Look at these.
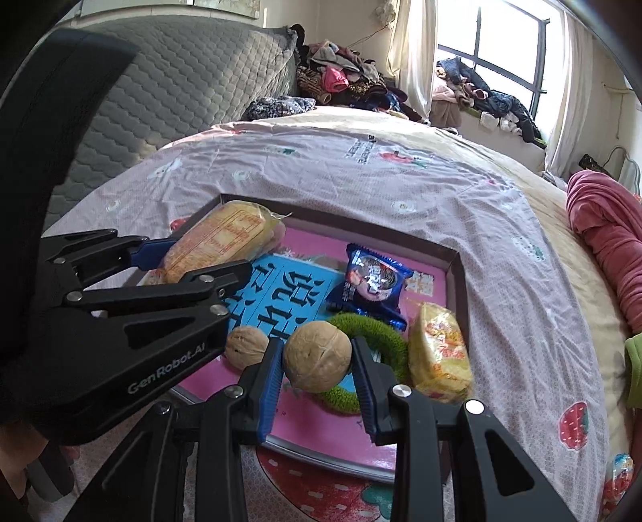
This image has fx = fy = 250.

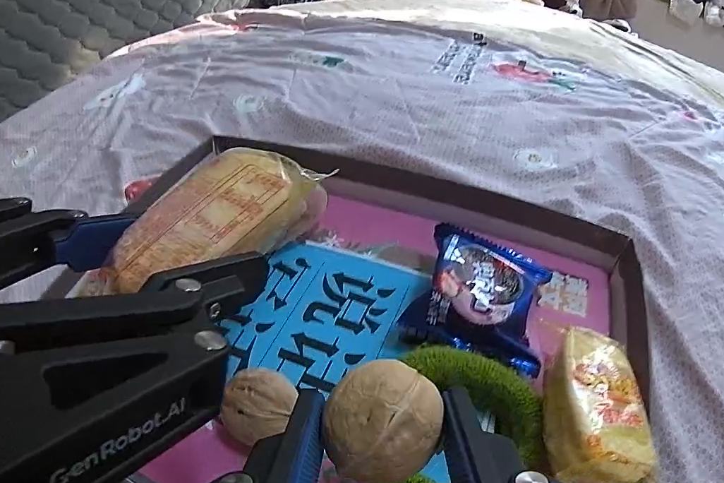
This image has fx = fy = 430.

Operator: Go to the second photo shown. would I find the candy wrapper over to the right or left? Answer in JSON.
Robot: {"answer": "right"}
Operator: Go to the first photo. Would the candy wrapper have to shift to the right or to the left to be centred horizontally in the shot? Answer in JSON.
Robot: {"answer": "left"}
